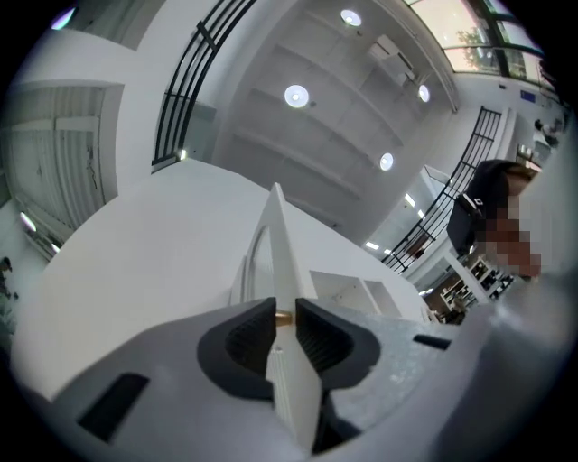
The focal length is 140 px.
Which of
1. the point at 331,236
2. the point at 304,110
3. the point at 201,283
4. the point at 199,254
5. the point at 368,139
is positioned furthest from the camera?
the point at 368,139

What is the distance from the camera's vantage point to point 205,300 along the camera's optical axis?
0.497 metres

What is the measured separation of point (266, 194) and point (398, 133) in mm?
5183

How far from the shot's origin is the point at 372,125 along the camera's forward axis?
10.701 feet

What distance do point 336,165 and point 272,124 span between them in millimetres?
2460

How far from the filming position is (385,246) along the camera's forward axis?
5651 mm

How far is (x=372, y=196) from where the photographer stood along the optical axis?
15.764ft

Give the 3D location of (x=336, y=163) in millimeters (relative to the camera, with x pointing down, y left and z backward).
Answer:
(-2298, -1624, -4223)

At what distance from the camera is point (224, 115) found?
7.427 ft

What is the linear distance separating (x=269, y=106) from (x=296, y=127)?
94.7cm

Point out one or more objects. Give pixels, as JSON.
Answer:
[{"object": "little brass knob", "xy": [282, 318]}]

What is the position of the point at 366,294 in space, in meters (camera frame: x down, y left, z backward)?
(0.371, -0.450, -0.687)

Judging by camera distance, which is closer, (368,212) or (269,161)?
(269,161)

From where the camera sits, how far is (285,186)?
462.9 cm

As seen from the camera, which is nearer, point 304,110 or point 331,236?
point 331,236

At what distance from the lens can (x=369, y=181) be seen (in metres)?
4.551

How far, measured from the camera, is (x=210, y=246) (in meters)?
0.734

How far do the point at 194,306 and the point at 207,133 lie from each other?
3.600 m
